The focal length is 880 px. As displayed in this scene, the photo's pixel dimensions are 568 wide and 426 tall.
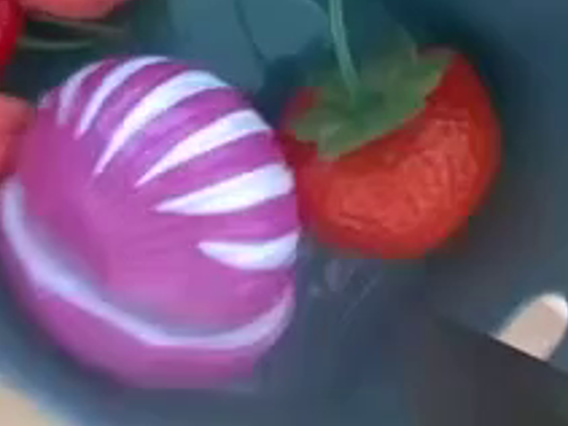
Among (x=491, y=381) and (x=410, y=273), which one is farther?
(x=410, y=273)

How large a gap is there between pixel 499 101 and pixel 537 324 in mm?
38

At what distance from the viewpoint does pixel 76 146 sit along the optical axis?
0.135 metres

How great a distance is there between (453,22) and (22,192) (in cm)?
7.7

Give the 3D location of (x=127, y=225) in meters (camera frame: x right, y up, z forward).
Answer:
(-0.024, -0.002, 0.132)

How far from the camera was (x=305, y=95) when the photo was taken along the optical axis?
0.510 feet

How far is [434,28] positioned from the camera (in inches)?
6.12

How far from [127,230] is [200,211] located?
1.2cm

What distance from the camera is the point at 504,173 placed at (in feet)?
0.542

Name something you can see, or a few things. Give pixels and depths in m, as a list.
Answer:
- strawberry (394, 157): 0.148 m

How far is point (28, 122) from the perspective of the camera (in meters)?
0.150

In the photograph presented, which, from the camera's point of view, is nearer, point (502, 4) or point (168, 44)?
point (502, 4)

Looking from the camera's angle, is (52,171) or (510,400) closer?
(510,400)

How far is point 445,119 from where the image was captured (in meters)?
0.149

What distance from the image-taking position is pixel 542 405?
84mm

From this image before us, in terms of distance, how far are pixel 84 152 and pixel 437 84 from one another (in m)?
0.058

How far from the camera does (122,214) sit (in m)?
0.132

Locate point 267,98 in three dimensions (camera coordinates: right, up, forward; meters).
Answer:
(-0.004, 0.023, 0.174)
